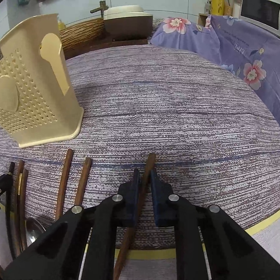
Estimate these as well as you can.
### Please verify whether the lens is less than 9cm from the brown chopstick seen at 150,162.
no

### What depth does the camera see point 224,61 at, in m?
0.562m

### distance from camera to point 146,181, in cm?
12.6cm

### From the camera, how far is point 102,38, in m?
0.578m

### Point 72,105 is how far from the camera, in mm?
154mm

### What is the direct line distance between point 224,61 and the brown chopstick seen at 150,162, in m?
0.810m

